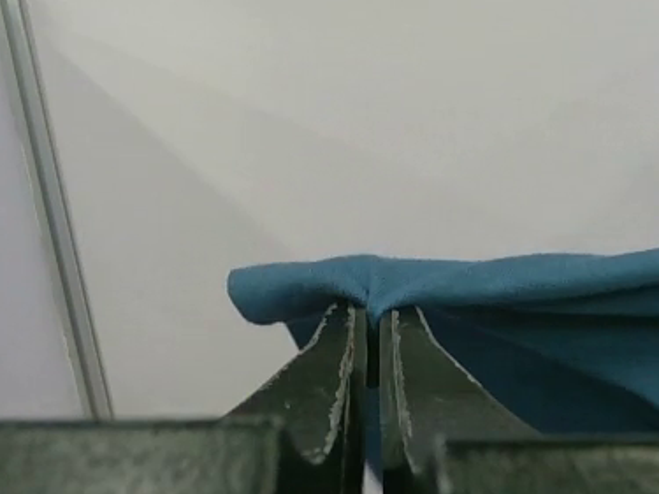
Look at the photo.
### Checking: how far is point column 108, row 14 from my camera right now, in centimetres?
85.1 cm.

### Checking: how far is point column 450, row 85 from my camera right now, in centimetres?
87.9 cm.

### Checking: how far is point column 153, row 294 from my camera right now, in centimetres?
92.5 cm.

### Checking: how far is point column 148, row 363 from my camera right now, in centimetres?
93.8 cm.

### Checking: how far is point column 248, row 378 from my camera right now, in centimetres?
94.5 cm.

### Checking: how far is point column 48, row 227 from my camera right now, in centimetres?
88.4 cm.

